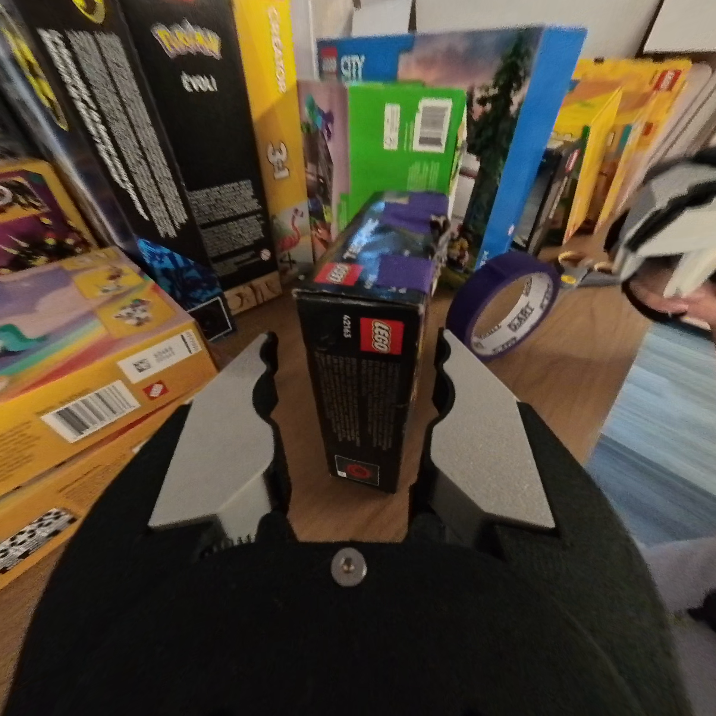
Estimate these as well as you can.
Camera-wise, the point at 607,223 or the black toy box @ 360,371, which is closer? The black toy box @ 360,371.
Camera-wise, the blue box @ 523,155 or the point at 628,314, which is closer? The blue box @ 523,155.
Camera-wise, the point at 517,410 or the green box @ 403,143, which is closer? The point at 517,410.
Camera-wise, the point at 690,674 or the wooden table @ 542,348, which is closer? The point at 690,674.
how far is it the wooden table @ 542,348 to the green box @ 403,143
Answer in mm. 225 mm.
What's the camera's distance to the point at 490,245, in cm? 32.7 cm.
